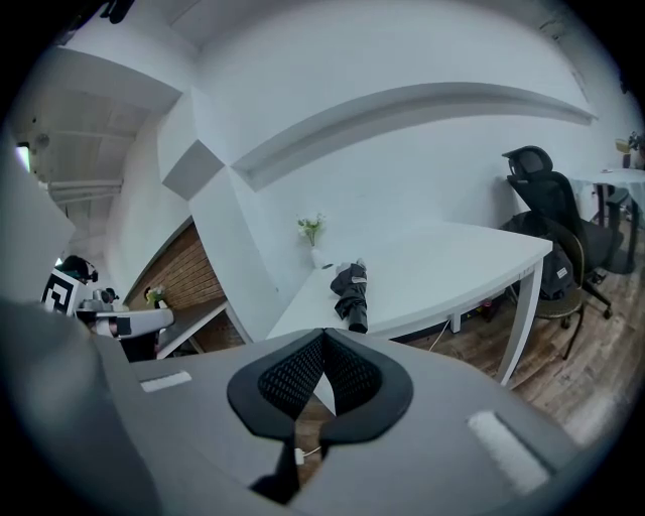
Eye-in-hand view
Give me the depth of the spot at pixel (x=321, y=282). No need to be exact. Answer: About 61 centimeters
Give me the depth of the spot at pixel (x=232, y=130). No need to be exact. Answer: About 63 centimeters
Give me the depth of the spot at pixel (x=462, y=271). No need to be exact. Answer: About 28 centimeters
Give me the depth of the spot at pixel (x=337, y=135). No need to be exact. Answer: About 69 centimeters
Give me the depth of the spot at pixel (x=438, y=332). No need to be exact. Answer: About 85 centimeters
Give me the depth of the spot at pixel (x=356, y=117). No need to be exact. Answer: About 65 centimeters
